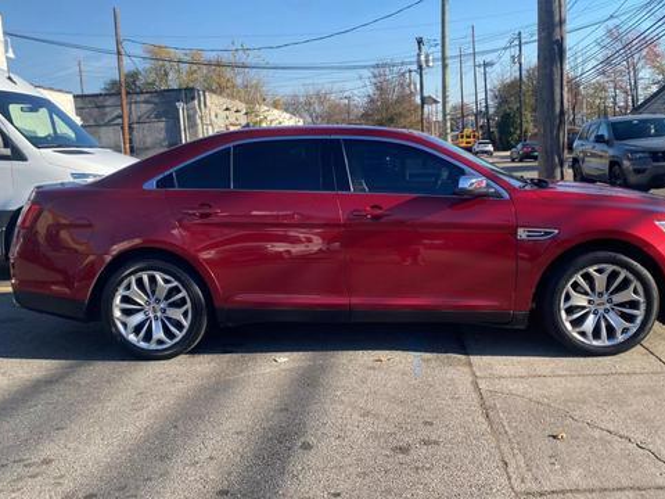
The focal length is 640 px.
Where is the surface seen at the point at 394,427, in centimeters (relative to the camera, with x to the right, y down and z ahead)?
(34, 98, 353)

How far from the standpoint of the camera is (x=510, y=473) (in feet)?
9.83

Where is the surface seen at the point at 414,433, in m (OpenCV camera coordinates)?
(0.45, 0.99, 3.44)

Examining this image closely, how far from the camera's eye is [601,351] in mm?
4400

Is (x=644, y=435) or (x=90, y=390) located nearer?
(x=644, y=435)

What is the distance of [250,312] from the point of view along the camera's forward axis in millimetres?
4715

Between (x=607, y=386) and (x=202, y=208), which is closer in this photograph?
(x=607, y=386)

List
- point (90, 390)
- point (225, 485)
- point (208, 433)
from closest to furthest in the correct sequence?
point (225, 485) < point (208, 433) < point (90, 390)

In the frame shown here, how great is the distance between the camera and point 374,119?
5152 cm

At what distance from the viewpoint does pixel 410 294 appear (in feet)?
14.8

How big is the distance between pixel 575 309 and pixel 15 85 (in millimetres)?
7777

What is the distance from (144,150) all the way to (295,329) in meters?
34.6

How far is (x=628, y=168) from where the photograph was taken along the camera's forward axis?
11854 mm

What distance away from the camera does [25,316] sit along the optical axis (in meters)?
6.13

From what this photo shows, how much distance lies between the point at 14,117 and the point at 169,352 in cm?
479

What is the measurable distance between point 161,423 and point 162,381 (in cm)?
68

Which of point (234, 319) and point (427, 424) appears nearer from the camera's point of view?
point (427, 424)

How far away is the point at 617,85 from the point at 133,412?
2786 inches

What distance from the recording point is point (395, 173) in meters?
4.58

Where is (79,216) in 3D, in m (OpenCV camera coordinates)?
(-1.84, -0.24, 4.78)

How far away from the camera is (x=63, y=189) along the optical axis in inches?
195

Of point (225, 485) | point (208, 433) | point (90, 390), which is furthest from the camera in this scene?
point (90, 390)

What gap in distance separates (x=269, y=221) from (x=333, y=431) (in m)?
1.65
